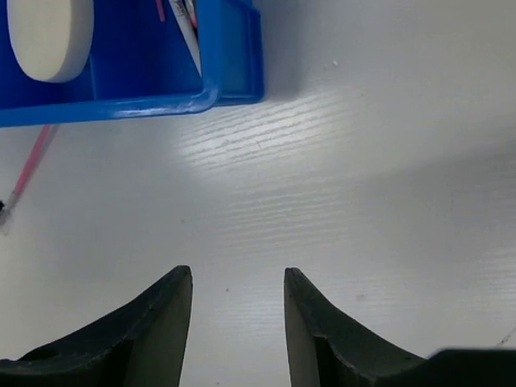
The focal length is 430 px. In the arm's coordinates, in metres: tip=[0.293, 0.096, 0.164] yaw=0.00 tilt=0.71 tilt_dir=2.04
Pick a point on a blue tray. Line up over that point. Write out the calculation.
Blue tray: at (139, 74)
Going straight down, the gripper lands at: (328, 199)
Gap right in the image ≈ -0.123 m
Gap up in the image ≈ 0.081 m
Image right, in the arm's axes = (cos(yaw), sin(yaw)) = (cos(0.00), sin(0.00)) = (1.000, 0.000)
Image up, in the arm's axes = (-sin(yaw), cos(yaw)) = (0.000, 1.000)
Move = gap right × image right + gap up × image up = -0.123 × (1.000, 0.000) + 0.081 × (0.000, 1.000) = (-0.123, 0.081) m
New position = tip + move = (0.293, 0.096) + (-0.123, 0.081) = (0.170, 0.177) m
Length of the move = √((-0.123)² + 0.081²) = 0.147 m
Already lined up (within 0.02 m)? 0.147 ≥ 0.02, so no
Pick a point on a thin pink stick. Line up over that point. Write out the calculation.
Thin pink stick: at (161, 11)
Going straight down, the gripper lands at: (328, 199)
Gap right in the image ≈ -0.112 m
Gap up in the image ≈ 0.120 m
Image right, in the arm's axes = (cos(yaw), sin(yaw)) = (cos(0.00), sin(0.00)) = (1.000, 0.000)
Image up, in the arm's axes = (-sin(yaw), cos(yaw)) = (0.000, 1.000)
Move = gap right × image right + gap up × image up = -0.112 × (1.000, 0.000) + 0.120 × (0.000, 1.000) = (-0.112, 0.120) m
New position = tip + move = (0.293, 0.096) + (-0.112, 0.120) = (0.181, 0.216) m
Length of the move = √((-0.112)² + 0.120²) = 0.164 m
Already lined up (within 0.02 m)? 0.164 ≥ 0.02, so no
